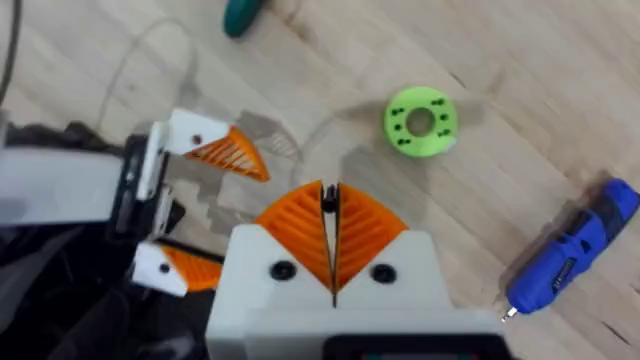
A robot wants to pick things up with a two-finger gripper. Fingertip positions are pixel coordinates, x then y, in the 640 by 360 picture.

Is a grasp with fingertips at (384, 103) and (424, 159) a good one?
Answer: Yes

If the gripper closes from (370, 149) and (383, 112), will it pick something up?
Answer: No

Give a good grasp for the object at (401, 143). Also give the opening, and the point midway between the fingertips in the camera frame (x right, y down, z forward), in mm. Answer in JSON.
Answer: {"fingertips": [[418, 120], [423, 79]], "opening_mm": 51, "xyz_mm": [123, -95, 466]}

